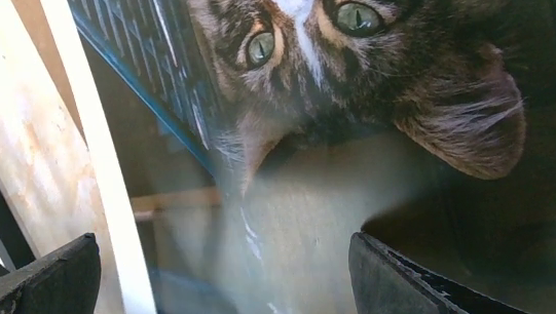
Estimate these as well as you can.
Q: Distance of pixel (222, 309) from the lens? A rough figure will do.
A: Pixel (222, 309) sits about 8 inches away.
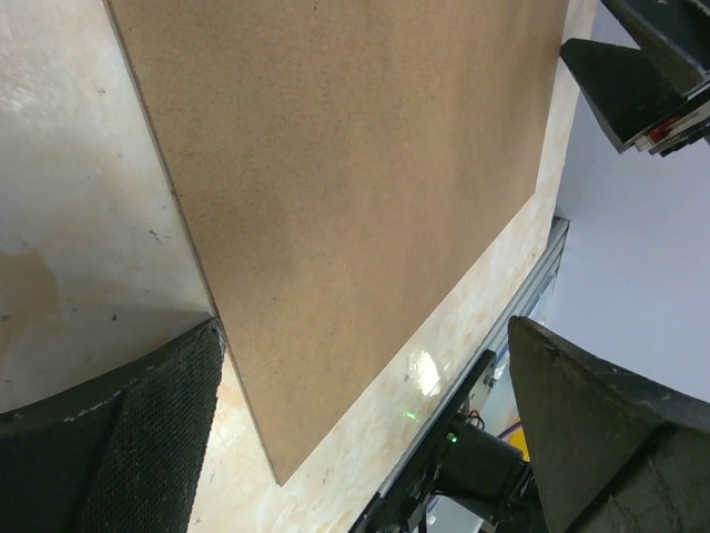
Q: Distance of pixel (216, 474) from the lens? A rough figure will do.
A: Pixel (216, 474) sits about 7 inches away.
